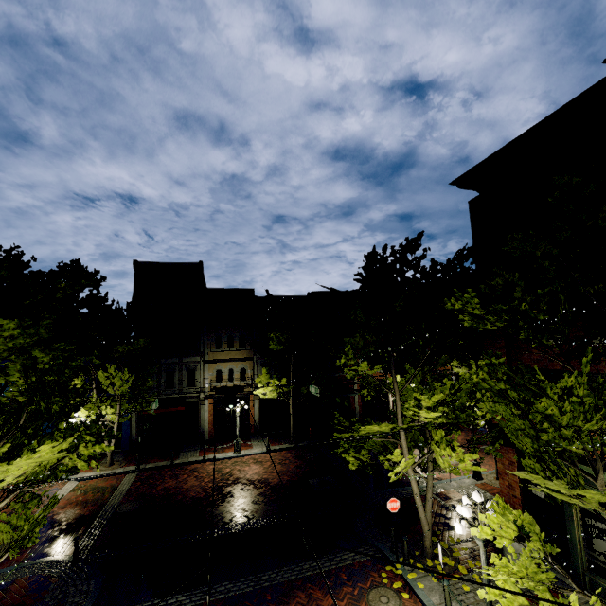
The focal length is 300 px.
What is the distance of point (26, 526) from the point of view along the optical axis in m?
7.66

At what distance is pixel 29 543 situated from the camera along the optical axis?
810 cm

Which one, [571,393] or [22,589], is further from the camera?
[22,589]

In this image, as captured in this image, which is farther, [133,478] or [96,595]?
[133,478]

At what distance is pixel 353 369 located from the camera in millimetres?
9547

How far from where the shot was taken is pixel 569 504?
5.30 m

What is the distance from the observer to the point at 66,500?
15797 millimetres

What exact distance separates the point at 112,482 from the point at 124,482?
0.77m

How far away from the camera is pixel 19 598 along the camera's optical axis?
9656 millimetres

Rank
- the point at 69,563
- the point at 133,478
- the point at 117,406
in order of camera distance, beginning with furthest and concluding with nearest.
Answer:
the point at 117,406 → the point at 133,478 → the point at 69,563

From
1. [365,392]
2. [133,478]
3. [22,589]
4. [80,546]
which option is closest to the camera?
[22,589]

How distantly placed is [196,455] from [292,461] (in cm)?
674

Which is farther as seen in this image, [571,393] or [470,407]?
[470,407]

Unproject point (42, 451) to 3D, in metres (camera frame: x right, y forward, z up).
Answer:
(-5.33, 6.19, -3.03)

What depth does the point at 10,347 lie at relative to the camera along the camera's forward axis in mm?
5828

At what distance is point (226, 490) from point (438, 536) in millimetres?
10307

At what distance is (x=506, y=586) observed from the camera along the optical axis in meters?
5.52

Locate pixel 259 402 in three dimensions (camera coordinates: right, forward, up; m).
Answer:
(-3.67, 25.81, -8.51)

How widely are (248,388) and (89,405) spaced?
37.2 ft

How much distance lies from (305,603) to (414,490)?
4777mm

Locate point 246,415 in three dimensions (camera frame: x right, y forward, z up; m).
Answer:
(-4.76, 25.58, -9.47)

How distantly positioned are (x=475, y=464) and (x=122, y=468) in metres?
20.8

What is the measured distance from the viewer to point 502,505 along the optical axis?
645 centimetres
